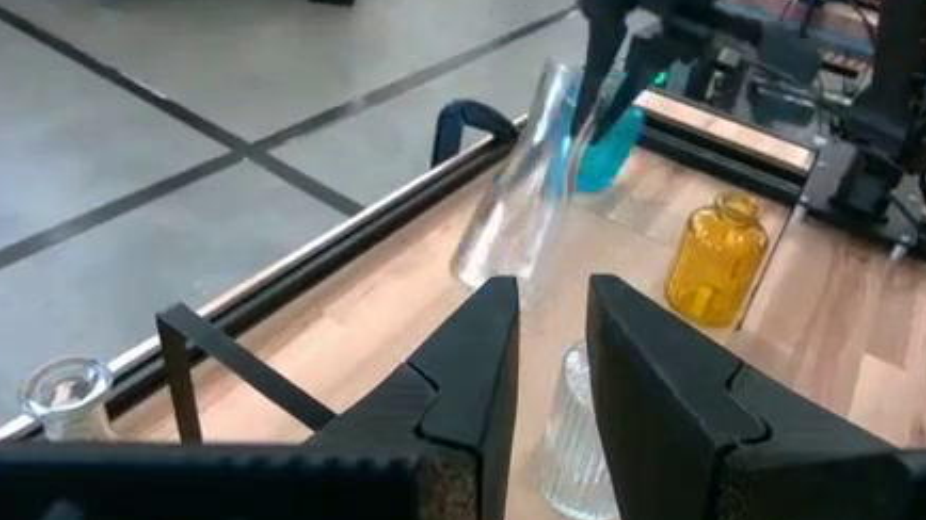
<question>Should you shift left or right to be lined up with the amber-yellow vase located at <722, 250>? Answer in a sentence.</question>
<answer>The amber-yellow vase located at <722, 250> is positioned to the gripper's right.</answer>
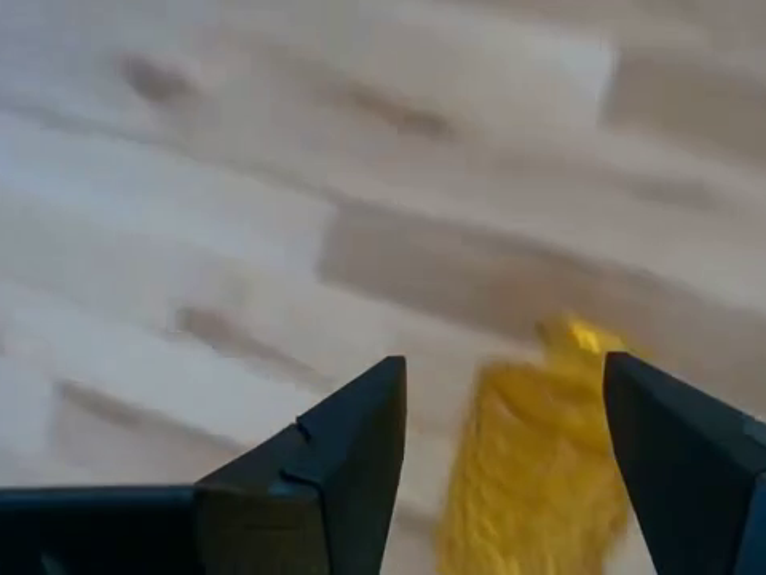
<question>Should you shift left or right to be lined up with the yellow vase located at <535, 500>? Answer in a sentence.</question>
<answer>The yellow vase located at <535, 500> is positioned to the gripper's right.</answer>
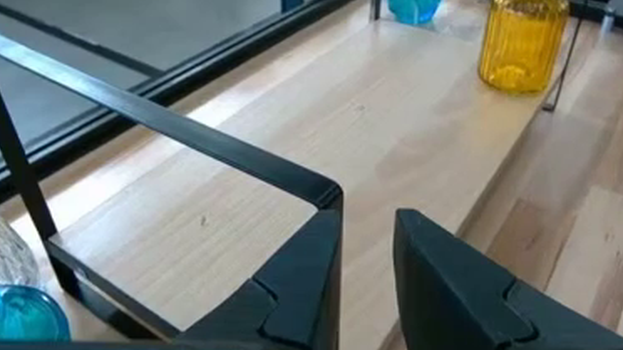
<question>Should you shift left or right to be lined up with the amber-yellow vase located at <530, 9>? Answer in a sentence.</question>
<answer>The amber-yellow vase located at <530, 9> is positioned to the gripper's right.</answer>
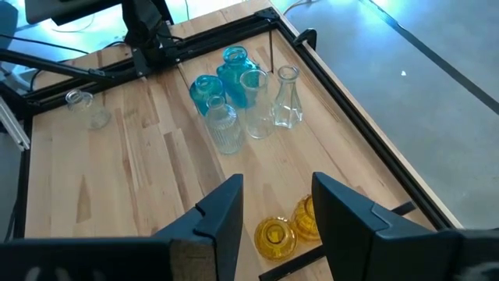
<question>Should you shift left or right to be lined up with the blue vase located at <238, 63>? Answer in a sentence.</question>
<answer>The blue vase located at <238, 63> is positioned to the gripper's left.</answer>
